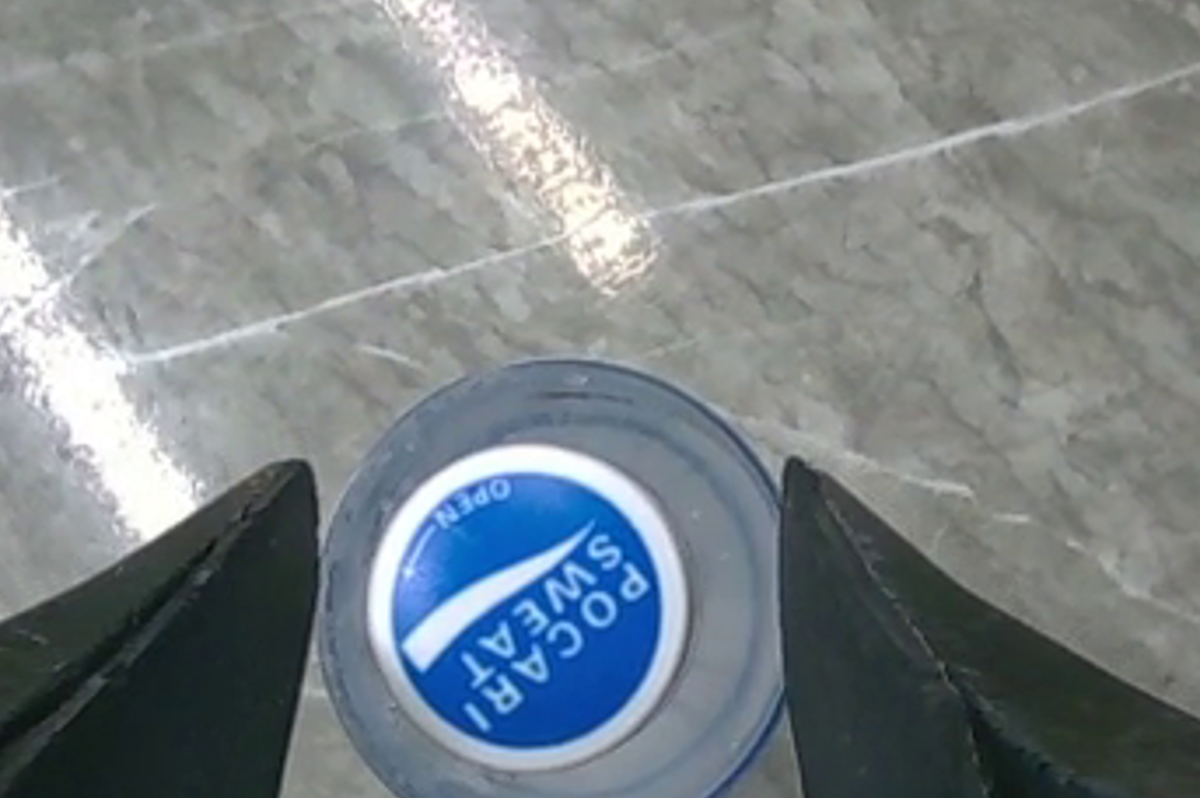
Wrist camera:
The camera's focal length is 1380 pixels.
how wide is the blue cap, more than 5.6 centimeters? (Y/N)
Answer: N
camera to the blue cap distance pls
[centimeters]
Answer: 12.3 centimeters
